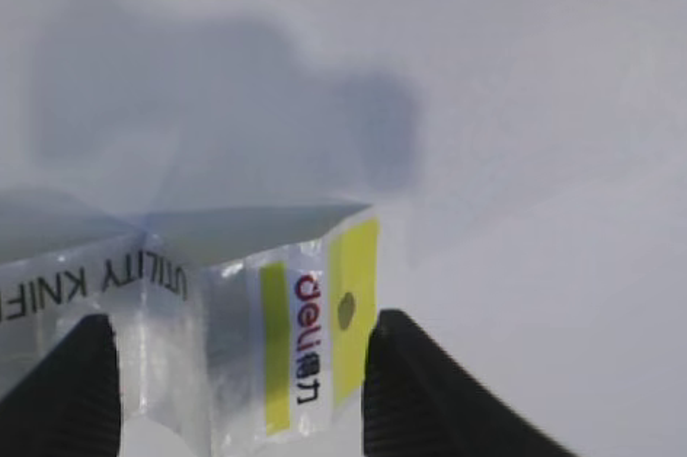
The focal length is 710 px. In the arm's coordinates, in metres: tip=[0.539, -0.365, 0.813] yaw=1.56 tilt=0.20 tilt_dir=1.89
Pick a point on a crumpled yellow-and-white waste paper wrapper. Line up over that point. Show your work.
Crumpled yellow-and-white waste paper wrapper: at (216, 328)
Spot straight below the gripper: (237, 329)
Offset right in the picture ≈ -0.004 m
Offset up in the picture ≈ 0.000 m
Picture right, in the arm's axes = (cos(yaw), sin(yaw)) = (cos(1.56), sin(1.56)) = (0.011, 1.000)
Picture up, in the arm's axes = (-sin(yaw), cos(yaw)) = (-1.000, 0.011)
Move = offset right × picture right + offset up × picture up = -0.004 × (0.011, 1.000) + 0.000 × (-1.000, 0.011) = (0.000, -0.004) m
Goal = tip + move = (0.539, -0.365) + (0.000, -0.004) = (0.539, -0.369) m
Length of the move = √(0.000² + (-0.004)²) = 0.004 m
Lined up before the move (within 0.02 m)? 0.004 < 0.02, so yes
